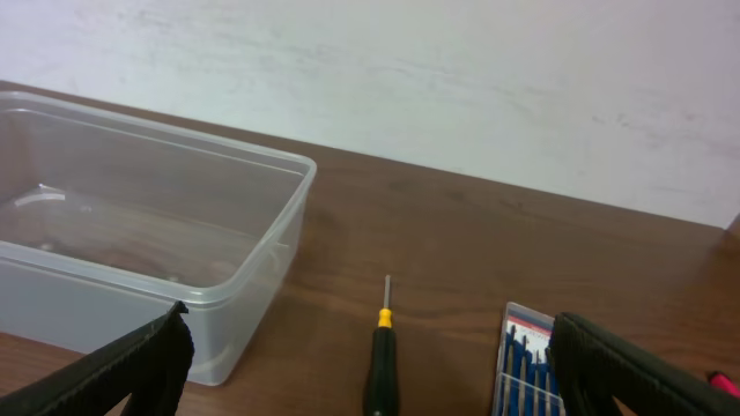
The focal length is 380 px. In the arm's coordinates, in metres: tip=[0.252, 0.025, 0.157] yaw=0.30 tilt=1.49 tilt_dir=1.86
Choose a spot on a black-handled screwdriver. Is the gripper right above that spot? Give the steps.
Black-handled screwdriver: pixel (382, 386)
Where the gripper would land: below the image
Offset right in the image ≈ 0.033 m
Offset up in the image ≈ 0.102 m
Image right, in the arm's axes = (cos(yaw), sin(yaw)) = (cos(0.30), sin(0.30)) = (0.955, 0.296)
Image up, in the arm's axes = (-sin(yaw), cos(yaw)) = (-0.296, 0.955)
Move = offset right × image right + offset up × image up = 0.033 × (0.955, 0.296) + 0.102 × (-0.296, 0.955) = (0.001, 0.107) m
New position = tip + move = (0.252, 0.025) + (0.001, 0.107) = (0.253, 0.132) m
Length of the move = √(0.001² + 0.107²) = 0.107 m
Lined up (within 0.02 m)? 0.107 ≥ 0.02, so no
